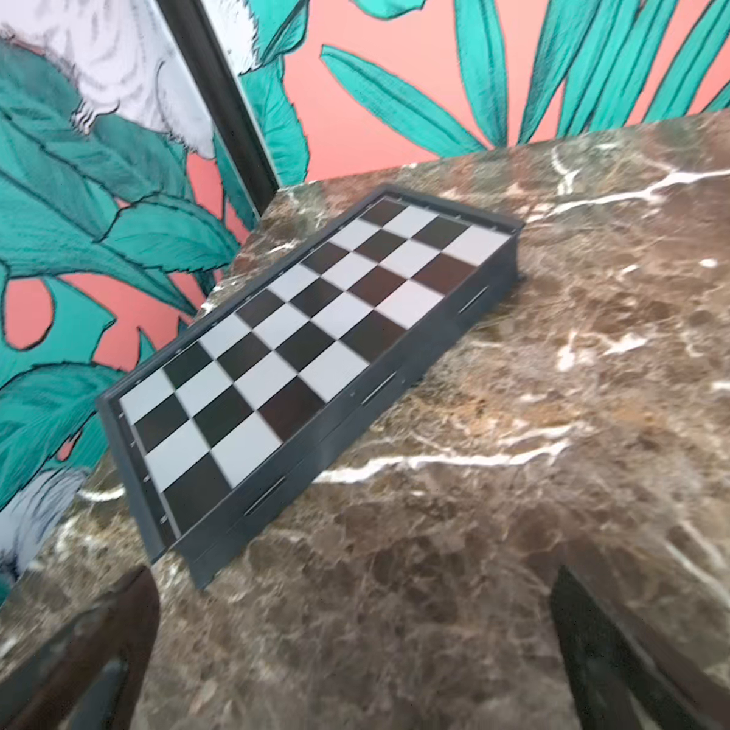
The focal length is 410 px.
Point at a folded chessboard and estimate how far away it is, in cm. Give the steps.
Position in the image: (314, 354)
Opposite edges: (132, 511), (451, 202)
Apparent size = √((451 - 132)² + (511 - 202)²) = 444 px
True size ≈ 25.0 cm
Depth = focal length · true size / apparent size = 410 · 25.0 / 444 = 23.1 cm
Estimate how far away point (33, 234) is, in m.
0.289
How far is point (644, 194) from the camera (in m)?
0.278
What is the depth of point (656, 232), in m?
0.253
